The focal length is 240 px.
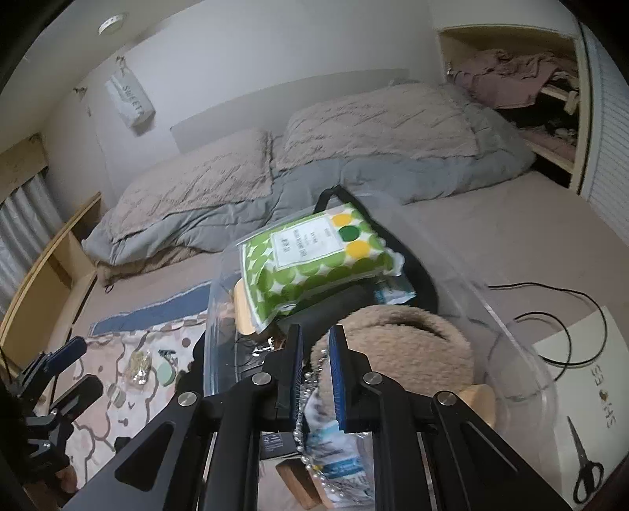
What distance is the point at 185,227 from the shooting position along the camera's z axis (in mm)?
686

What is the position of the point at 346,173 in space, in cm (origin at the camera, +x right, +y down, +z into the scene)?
(8.6, -28.3, 66.7)

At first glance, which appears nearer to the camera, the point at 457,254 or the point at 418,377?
the point at 418,377

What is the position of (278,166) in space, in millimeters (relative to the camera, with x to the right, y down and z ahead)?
(-117, -320, 696)

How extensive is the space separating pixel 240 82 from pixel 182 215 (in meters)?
0.66

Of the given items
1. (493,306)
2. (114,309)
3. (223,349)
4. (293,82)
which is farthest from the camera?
(293,82)

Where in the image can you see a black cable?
(550, 315)

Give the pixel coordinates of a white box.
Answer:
[582,354]

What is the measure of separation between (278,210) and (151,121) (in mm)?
844

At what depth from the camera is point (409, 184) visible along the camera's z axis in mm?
658

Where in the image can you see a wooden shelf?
(47, 267)

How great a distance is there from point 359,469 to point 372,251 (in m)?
0.21

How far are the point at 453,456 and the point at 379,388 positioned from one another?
3.6cm

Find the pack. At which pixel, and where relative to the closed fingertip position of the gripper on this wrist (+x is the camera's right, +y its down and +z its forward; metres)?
[315, 252], offset (-0.003, -0.056, 0.134)

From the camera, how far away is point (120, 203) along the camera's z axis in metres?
0.69

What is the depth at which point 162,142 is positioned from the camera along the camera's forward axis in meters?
0.86

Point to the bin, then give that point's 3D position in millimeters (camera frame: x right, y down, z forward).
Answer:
(220, 315), at (-116, 55, 275)

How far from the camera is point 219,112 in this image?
0.84 meters

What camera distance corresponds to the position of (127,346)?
48.8 cm

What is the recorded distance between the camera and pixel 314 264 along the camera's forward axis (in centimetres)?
25.3

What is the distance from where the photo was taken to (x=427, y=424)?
0.06 metres

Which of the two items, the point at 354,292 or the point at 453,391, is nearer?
the point at 453,391
